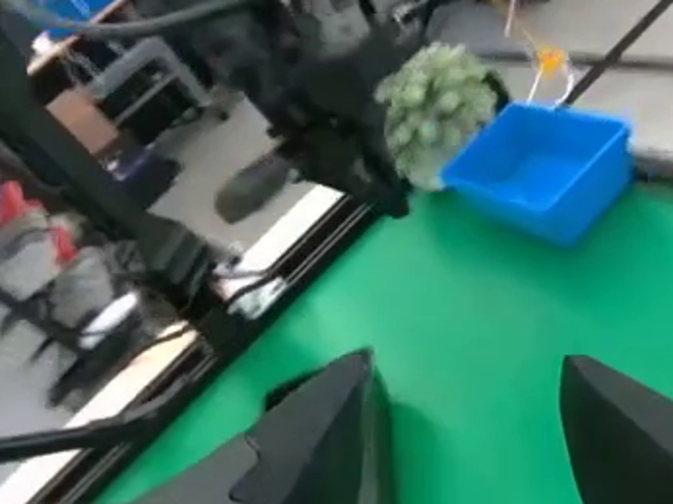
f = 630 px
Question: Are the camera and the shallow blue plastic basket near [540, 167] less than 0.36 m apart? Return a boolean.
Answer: False

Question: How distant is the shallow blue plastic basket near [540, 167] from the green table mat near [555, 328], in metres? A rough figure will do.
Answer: 0.20

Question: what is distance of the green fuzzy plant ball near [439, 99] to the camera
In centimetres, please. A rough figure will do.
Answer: 63

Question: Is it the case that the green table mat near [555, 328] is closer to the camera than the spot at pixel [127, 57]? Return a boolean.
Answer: True

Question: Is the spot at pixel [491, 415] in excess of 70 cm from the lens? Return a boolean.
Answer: False

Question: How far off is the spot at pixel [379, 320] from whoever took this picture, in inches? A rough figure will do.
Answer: 24

